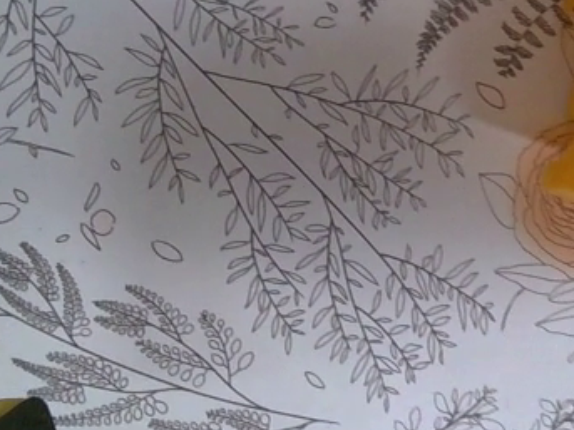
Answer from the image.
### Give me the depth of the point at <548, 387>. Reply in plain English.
From the lens, the point at <548, 387> is about 163 millimeters away.

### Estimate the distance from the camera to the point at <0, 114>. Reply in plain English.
Measured from the camera, the point at <0, 114> is 160 millimeters away.

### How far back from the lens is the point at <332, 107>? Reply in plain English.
In this image, the depth of the point at <332, 107> is roughly 162 millimeters.

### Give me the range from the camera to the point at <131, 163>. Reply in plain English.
The range from the camera to the point at <131, 163> is 161 millimeters.

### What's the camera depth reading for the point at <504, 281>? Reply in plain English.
The distance from the camera to the point at <504, 281> is 163 millimeters.

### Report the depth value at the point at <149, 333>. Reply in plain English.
Seen from the camera, the point at <149, 333> lies at a depth of 160 millimeters.

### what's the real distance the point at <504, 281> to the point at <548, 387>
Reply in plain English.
The distance from the point at <504, 281> to the point at <548, 387> is 29 millimeters.

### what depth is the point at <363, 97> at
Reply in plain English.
The distance between the lens and the point at <363, 97> is 163 millimeters.

